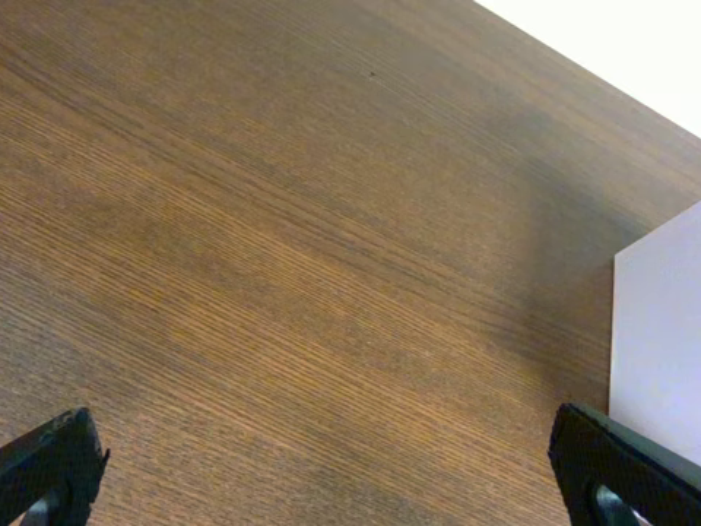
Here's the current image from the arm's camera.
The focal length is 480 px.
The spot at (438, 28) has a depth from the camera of 0.46 metres.
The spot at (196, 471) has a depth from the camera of 0.18 metres.
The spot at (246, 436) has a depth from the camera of 0.19 metres.
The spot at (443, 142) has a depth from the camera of 0.36 metres.
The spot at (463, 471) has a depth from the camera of 0.22 metres.
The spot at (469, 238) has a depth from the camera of 0.31 metres.
